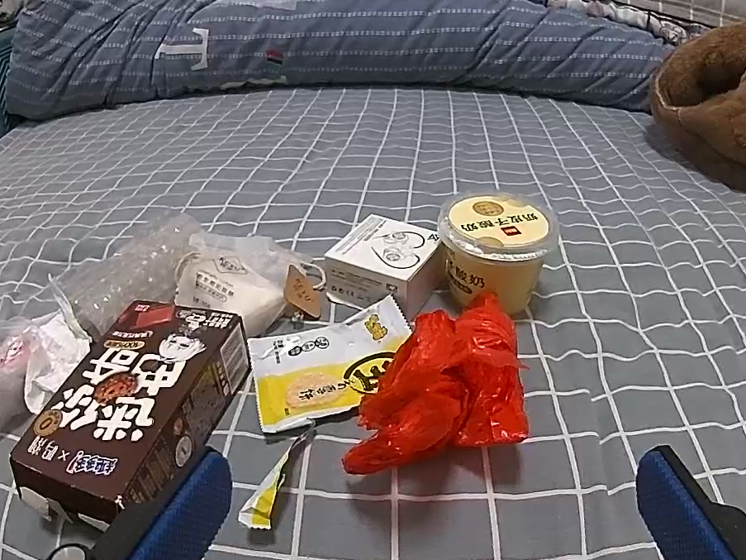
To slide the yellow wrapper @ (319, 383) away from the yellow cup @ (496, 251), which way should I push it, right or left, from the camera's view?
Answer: Left
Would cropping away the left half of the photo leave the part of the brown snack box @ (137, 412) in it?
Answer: No
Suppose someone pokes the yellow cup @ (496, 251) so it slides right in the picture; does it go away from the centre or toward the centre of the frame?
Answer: Away from the centre
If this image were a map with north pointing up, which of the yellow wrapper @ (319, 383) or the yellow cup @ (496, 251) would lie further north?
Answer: The yellow cup
